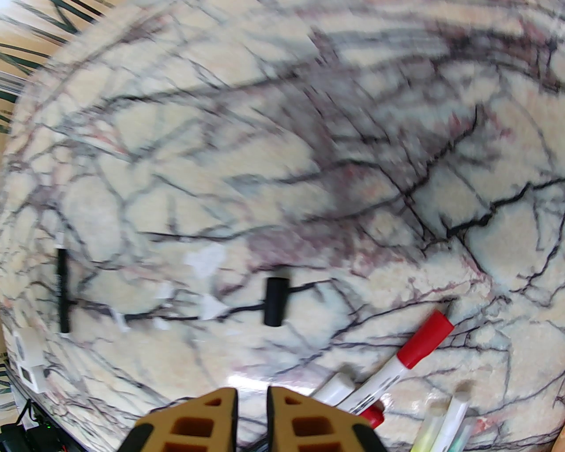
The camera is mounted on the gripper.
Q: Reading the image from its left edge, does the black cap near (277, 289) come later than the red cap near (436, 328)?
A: no
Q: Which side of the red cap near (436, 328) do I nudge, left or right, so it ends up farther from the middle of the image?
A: left
